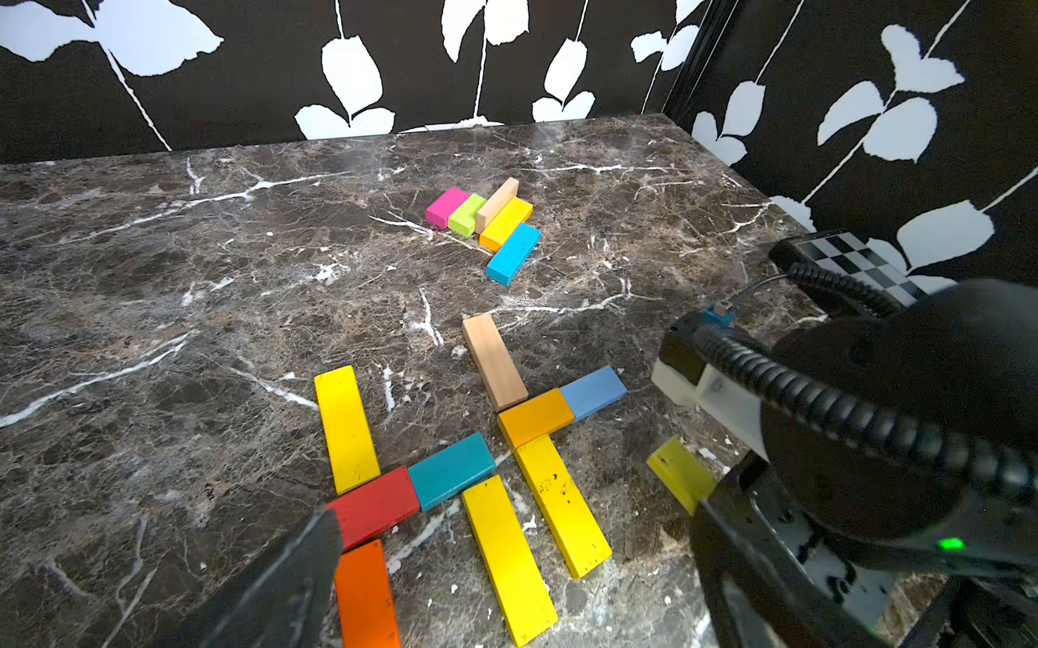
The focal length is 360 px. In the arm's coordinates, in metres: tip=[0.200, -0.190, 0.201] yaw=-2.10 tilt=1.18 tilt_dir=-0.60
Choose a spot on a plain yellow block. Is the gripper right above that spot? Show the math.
Plain yellow block: at (508, 558)
Where the gripper would land: (459, 593)
Error right in the image ≈ 0.031 m
Error up in the image ≈ 0.017 m
Image right, in the arm's axes = (cos(yaw), sin(yaw)) = (cos(-2.10), sin(-2.10)) = (-0.505, -0.863)
Image up, in the arm's axes = (-sin(yaw), cos(yaw)) = (0.863, -0.505)
Move = error right × image right + error up × image up = 0.031 × (-0.505, -0.863) + 0.017 × (0.863, -0.505) = (-0.001, -0.035) m
Goal = tip + move = (0.200, -0.190) + (-0.001, -0.035) = (0.199, -0.225) m
Length of the move = √((-0.001)² + (-0.035)²) = 0.035 m
Lined up (within 0.02 m)? 0.035 ≥ 0.02, so no
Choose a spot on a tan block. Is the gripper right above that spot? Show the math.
Tan block: at (493, 362)
Where the gripper would land: (459, 593)
Error right in the image ≈ 0.016 m
Error up in the image ≈ 0.159 m
Image right, in the arm's axes = (cos(yaw), sin(yaw)) = (cos(-2.10), sin(-2.10)) = (-0.505, -0.863)
Image up, in the arm's axes = (-sin(yaw), cos(yaw)) = (0.863, -0.505)
Move = error right × image right + error up × image up = 0.016 × (-0.505, -0.863) + 0.159 × (0.863, -0.505) = (0.129, -0.094) m
Goal = tip + move = (0.200, -0.190) + (0.129, -0.094) = (0.329, -0.284) m
Length of the move = √(0.129² + (-0.094)²) = 0.160 m
Lined up (within 0.02 m)? 0.160 ≥ 0.02, so no
